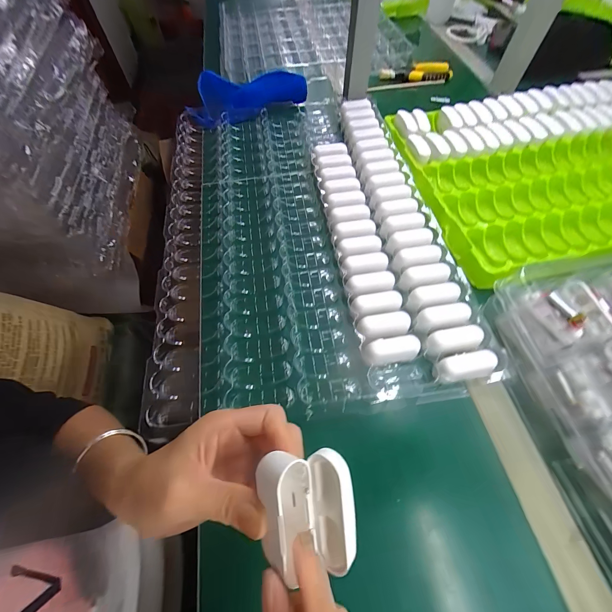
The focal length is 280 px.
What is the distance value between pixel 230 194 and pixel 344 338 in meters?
0.29

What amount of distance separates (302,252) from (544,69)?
0.85 m

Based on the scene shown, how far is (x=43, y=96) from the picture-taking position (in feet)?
1.90

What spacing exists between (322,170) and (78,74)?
2.433 ft

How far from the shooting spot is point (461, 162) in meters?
0.47

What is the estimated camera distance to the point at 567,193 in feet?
1.46

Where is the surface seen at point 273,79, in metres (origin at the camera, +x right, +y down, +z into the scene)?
(-0.065, -0.450, 0.554)

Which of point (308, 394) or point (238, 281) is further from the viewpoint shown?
point (238, 281)

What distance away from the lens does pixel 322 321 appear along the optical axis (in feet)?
1.16

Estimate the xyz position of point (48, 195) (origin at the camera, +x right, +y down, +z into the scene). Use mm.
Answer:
(-521, -224, 564)

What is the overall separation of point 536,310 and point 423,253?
0.454ft

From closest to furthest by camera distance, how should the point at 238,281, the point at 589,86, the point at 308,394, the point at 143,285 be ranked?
the point at 308,394 < the point at 238,281 < the point at 589,86 < the point at 143,285

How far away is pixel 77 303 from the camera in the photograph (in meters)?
0.85

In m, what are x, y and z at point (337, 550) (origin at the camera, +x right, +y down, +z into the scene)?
(0.017, 0.134, 0.153)

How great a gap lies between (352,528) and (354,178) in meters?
0.43

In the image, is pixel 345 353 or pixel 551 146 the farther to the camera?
pixel 551 146

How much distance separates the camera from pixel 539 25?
50.7 centimetres

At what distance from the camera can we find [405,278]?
1.173 feet

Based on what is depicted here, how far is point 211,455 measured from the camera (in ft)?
0.61

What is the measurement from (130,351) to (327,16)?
1098 mm

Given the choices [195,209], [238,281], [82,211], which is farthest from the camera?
[82,211]

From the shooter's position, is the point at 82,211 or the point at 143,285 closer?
the point at 82,211

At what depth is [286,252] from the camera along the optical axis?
0.39 meters
